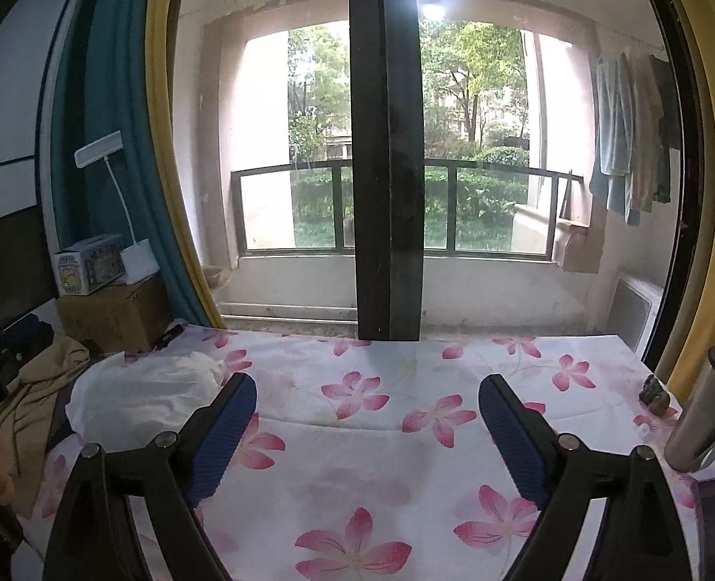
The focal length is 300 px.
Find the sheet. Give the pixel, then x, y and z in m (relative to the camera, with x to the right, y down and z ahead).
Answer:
(371, 462), at (0.014, 0.190, 0.300)

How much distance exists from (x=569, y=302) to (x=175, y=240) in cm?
218.9

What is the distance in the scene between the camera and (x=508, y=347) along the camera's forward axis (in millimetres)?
494

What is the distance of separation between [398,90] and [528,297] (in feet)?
5.778

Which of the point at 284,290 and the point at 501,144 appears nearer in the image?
the point at 501,144

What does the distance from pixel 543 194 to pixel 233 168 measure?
204.8 centimetres

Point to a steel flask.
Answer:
[706, 413]

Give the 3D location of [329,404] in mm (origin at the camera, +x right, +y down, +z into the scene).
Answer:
(-40, 156, 401)

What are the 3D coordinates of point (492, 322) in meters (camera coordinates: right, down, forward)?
(0.910, 0.214, 1.912)

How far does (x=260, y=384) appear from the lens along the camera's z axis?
0.444 meters

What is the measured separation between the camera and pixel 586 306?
5.617ft

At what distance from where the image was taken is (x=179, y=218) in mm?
489

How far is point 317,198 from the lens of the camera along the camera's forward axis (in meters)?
1.913

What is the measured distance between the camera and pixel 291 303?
2.105 m

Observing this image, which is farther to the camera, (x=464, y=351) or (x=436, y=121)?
(x=436, y=121)

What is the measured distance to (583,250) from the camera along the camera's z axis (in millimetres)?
1571

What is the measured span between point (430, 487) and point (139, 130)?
0.702m

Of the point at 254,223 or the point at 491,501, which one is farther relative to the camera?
the point at 254,223

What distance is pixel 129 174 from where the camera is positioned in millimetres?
449
